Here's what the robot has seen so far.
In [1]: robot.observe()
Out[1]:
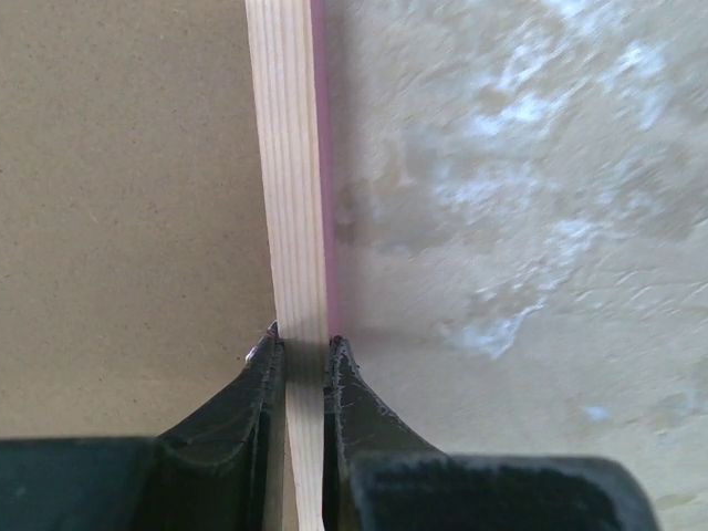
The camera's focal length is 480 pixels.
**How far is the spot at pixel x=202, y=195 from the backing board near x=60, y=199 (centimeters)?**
4.7

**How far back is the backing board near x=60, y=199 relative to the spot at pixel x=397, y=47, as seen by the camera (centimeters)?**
2.3

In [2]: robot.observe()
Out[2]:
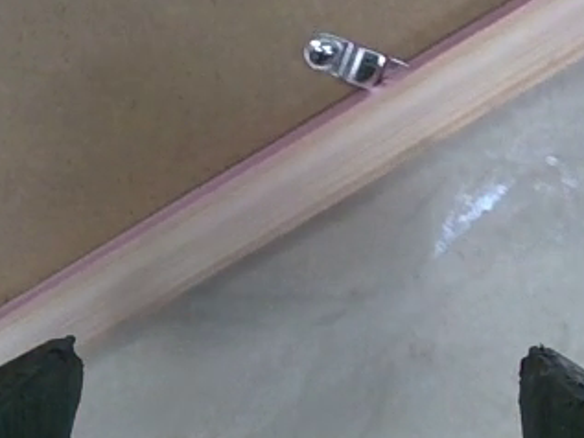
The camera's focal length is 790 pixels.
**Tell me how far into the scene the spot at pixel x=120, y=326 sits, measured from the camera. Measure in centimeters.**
18.6

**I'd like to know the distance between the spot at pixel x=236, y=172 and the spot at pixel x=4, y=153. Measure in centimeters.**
4.6

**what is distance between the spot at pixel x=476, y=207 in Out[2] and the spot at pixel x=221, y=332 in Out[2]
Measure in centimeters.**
6.7

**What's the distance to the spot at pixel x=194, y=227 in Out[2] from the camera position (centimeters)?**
16.6

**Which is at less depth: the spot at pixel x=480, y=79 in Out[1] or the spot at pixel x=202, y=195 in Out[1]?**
spot at pixel x=480, y=79 in Out[1]

